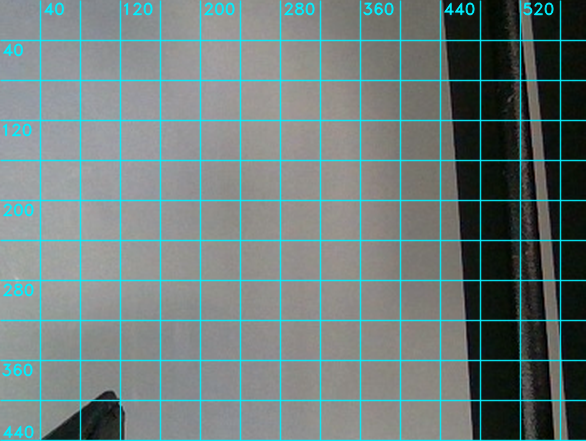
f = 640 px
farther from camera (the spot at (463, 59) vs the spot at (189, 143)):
the spot at (189, 143)
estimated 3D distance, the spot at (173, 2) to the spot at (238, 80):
4 cm
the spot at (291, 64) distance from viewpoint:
28 cm
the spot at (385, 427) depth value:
27 cm
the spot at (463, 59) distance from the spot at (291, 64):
18 cm
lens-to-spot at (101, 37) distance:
26 cm
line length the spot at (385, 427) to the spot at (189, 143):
15 cm
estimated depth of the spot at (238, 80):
27 cm
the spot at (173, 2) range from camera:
27 cm
